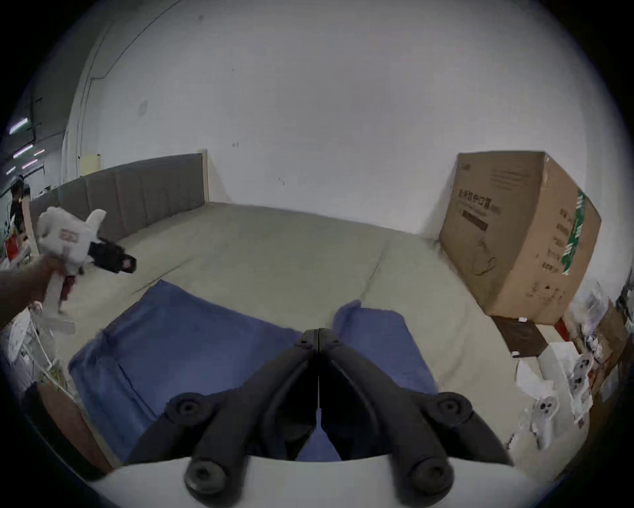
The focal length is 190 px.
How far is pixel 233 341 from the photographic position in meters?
0.29

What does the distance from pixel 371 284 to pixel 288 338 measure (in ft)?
0.91

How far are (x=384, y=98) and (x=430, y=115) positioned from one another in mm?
247

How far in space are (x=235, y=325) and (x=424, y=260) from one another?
67.7 centimetres

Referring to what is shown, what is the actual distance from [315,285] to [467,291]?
1.672 feet

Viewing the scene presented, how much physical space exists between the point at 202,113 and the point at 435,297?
64.40 inches

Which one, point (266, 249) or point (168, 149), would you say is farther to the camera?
point (168, 149)

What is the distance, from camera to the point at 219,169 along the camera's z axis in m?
1.06

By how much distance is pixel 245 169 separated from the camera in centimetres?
102.5

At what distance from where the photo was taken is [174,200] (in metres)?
0.87

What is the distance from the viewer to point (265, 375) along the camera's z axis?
65 millimetres

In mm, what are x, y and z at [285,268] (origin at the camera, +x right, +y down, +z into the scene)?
(-87, 38, 518)

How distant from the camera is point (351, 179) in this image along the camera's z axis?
35.82 inches

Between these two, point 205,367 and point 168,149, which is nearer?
point 205,367

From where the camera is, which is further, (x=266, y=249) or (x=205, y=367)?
(x=266, y=249)

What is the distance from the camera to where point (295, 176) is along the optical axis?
97.7 cm

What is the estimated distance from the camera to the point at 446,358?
0.912ft

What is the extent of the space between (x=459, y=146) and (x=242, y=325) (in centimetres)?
116.0

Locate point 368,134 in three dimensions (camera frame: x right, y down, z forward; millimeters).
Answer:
(255, -594, 787)

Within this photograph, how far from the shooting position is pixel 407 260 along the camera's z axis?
2.091ft

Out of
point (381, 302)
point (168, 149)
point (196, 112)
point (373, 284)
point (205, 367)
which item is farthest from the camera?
point (168, 149)

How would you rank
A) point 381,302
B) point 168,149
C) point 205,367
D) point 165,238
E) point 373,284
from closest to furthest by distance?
point 205,367 → point 381,302 → point 373,284 → point 165,238 → point 168,149

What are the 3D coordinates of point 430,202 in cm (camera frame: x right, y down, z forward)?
(59.7, -27.2, 84.8)
